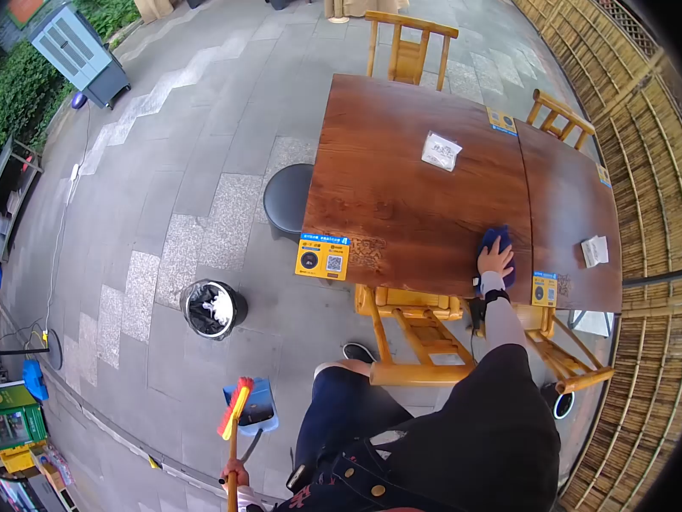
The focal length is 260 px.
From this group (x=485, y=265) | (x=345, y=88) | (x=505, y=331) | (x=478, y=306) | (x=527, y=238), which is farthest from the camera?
(x=345, y=88)

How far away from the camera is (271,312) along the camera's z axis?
4.454 ft

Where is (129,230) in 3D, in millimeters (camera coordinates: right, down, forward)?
(-1461, -180, 1383)

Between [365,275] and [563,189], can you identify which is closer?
[365,275]

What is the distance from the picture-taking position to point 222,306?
124.4cm

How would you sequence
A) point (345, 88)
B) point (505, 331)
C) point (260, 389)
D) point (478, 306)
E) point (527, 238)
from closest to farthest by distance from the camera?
point (505, 331)
point (478, 306)
point (527, 238)
point (345, 88)
point (260, 389)

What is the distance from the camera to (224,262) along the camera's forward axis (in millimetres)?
1404

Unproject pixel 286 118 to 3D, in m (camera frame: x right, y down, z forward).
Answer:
(-0.352, -0.929, 1.578)

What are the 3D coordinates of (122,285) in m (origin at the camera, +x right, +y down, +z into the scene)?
(-1.510, 0.209, 1.352)

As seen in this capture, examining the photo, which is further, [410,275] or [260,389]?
[260,389]

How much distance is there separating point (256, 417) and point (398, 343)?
2.699 feet

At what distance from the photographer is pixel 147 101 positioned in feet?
5.470

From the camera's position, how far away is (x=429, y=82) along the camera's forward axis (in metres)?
1.584

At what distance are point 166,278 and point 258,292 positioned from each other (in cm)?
64.6

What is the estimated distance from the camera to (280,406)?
129.2 centimetres

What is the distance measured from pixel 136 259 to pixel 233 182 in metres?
0.867

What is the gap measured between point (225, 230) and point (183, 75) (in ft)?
5.785

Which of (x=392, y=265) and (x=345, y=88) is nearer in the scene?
(x=392, y=265)

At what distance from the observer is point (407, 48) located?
2.990 ft

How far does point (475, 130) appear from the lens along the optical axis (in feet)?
2.416

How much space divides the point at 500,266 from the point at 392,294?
1.747ft

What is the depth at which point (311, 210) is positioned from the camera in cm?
67.0

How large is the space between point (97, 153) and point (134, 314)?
163.4 centimetres
